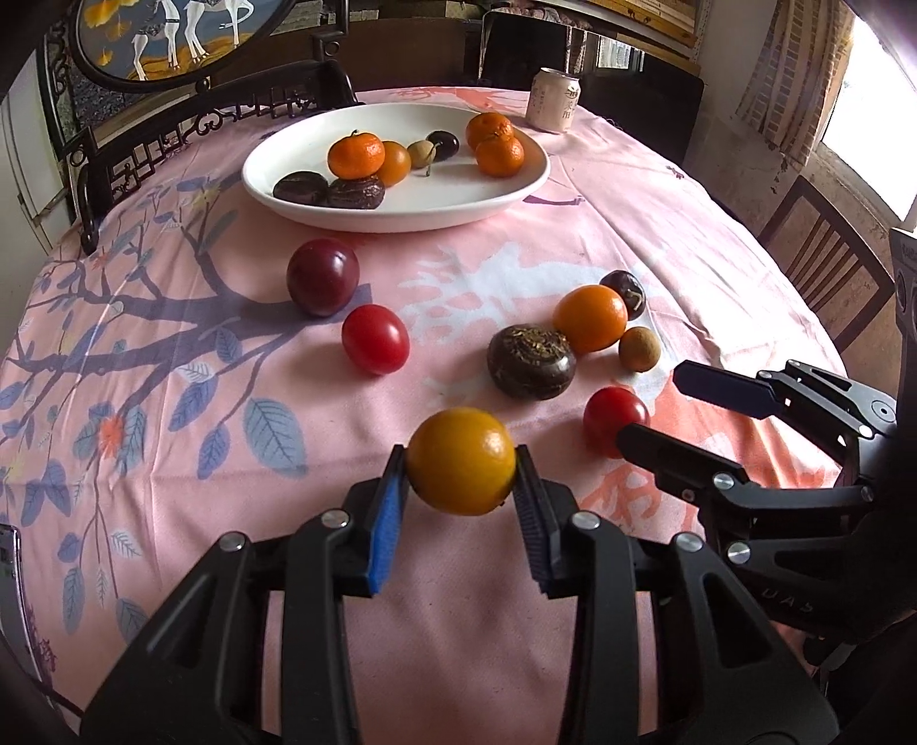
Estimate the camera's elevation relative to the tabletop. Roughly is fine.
0.14m

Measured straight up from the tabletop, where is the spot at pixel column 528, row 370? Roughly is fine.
0.02m

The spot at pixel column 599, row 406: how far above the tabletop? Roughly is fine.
0.02m

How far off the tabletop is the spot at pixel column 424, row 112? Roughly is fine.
0.02m

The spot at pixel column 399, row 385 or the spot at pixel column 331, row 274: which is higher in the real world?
the spot at pixel column 331, row 274

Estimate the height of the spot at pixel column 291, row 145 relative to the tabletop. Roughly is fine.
0.02m

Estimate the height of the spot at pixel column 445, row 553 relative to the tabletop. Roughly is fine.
0.00m

